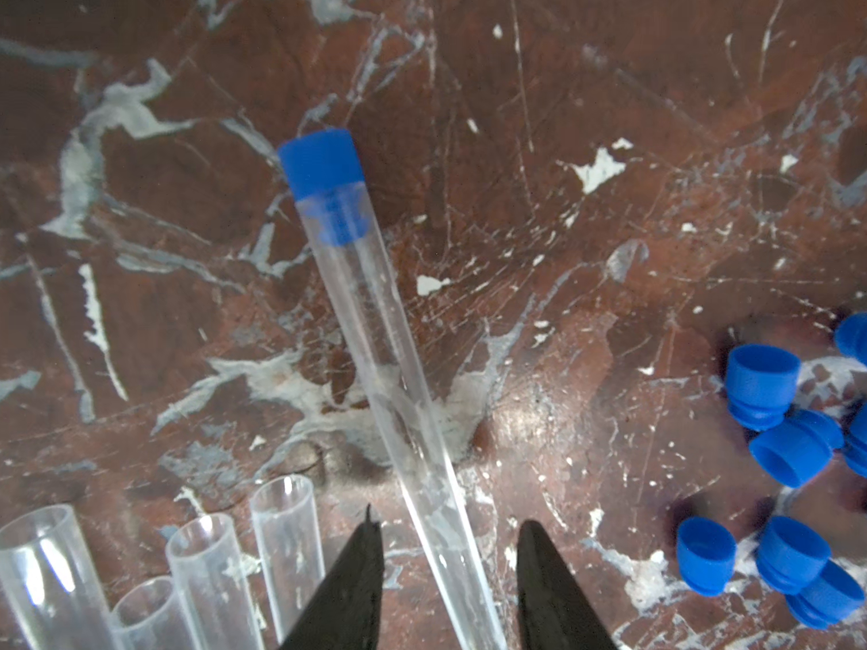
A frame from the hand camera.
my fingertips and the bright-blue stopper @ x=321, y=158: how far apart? 8.7 centimetres
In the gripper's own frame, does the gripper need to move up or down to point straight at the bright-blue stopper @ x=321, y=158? up
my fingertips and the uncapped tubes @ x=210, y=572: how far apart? 7.3 centimetres
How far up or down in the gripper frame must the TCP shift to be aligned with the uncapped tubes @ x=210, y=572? down: 2.2 centimetres
